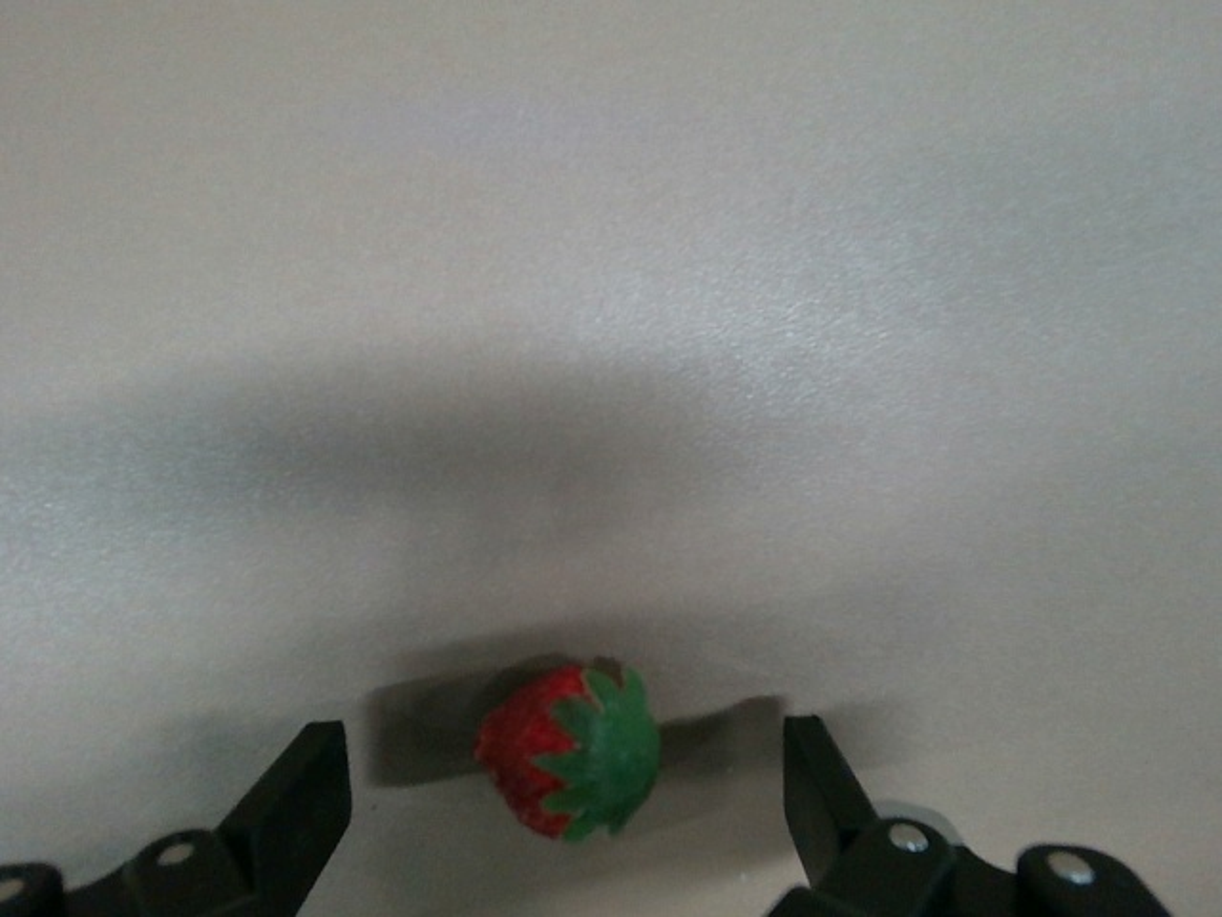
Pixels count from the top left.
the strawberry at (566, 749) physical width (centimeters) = 3.1
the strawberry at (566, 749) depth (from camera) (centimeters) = 13.4
